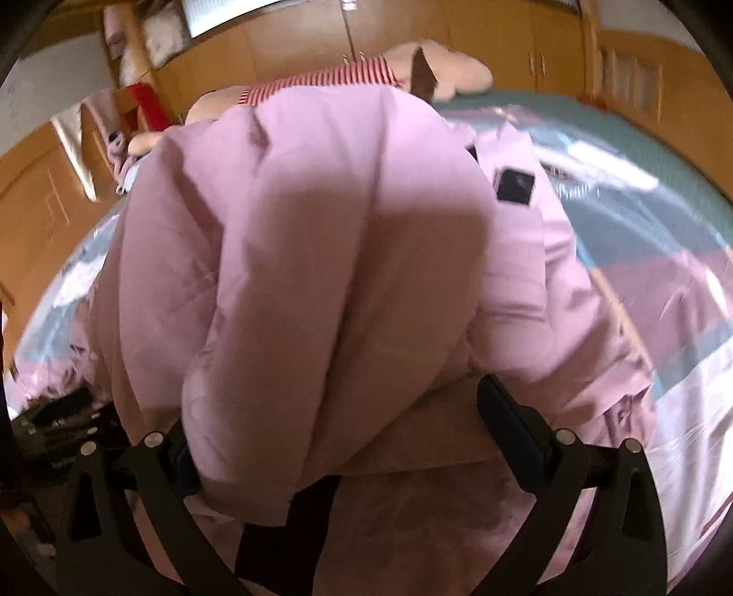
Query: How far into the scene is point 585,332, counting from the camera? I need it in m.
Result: around 0.118 metres
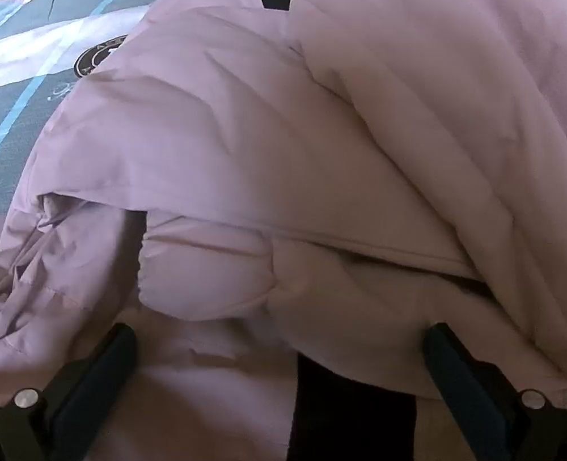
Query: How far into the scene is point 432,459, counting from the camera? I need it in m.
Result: around 0.084 metres
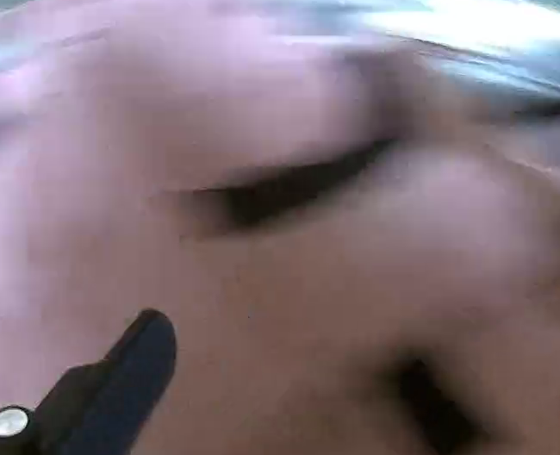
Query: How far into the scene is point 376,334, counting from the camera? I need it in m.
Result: around 0.262 metres
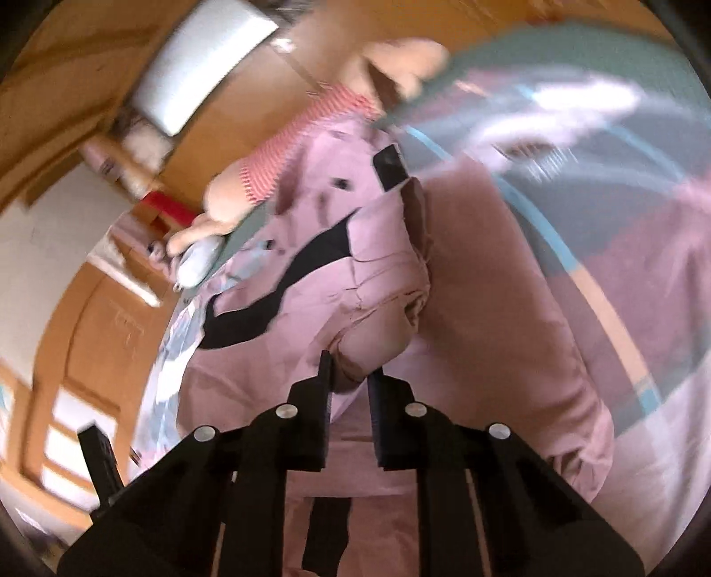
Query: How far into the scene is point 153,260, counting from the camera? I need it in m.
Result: around 0.867 metres
